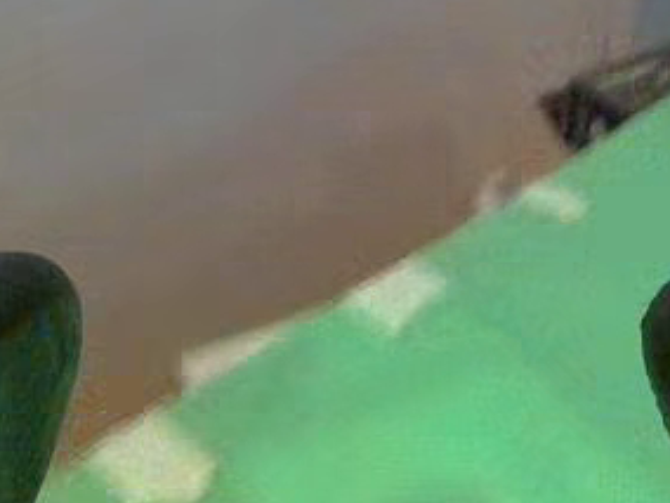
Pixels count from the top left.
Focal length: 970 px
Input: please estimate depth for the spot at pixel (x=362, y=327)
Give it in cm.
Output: 44.5 cm.
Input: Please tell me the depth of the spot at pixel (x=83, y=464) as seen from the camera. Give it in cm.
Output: 39.7 cm.
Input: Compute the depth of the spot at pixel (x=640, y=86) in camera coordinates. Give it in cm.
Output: 59.8 cm.
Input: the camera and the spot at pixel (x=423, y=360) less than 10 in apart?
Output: Nope.
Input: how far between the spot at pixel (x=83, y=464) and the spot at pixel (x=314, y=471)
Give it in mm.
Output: 97 mm.
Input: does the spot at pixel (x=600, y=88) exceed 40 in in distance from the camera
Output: Nope.
